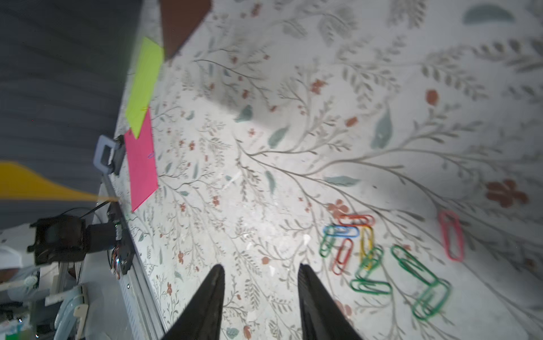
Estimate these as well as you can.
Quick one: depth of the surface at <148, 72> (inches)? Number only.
17.3

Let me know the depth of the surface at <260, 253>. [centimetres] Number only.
20.3

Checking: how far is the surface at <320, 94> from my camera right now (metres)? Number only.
0.172

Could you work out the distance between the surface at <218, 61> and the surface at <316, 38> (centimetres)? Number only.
15.1

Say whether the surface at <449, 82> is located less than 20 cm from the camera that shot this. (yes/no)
yes

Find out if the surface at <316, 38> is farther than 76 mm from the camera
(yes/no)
yes

